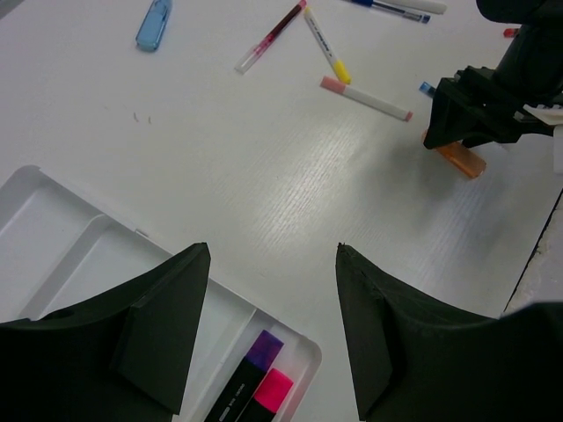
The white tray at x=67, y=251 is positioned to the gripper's left.
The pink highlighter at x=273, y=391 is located 9 inches from the end effector's fingertips.
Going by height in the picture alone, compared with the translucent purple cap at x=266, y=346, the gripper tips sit higher.
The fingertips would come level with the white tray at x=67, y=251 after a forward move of 4 inches.
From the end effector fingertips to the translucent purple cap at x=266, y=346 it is 9 inches.
